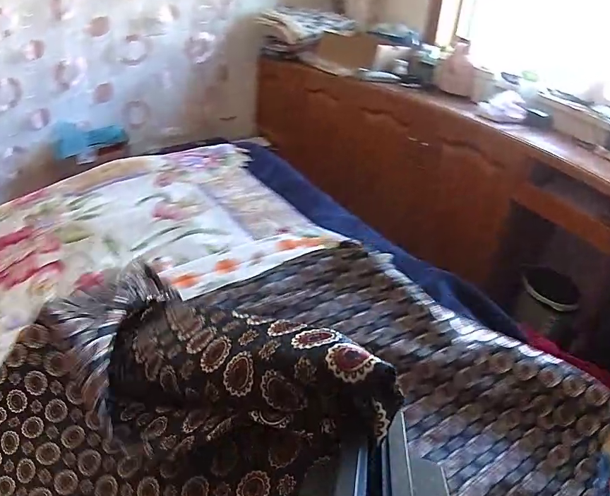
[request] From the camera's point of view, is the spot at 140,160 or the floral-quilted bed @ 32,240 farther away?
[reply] The spot at 140,160
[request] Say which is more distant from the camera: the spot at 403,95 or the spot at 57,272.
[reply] The spot at 403,95
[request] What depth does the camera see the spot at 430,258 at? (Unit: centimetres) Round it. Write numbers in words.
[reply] One hundred fifty-two centimetres
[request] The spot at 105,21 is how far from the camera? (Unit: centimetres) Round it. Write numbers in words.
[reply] One hundred fifty-seven centimetres
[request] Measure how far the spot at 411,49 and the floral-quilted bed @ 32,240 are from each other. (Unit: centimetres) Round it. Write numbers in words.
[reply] One hundred fifty-eight centimetres
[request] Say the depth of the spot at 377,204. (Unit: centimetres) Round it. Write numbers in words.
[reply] One hundred sixty-seven centimetres
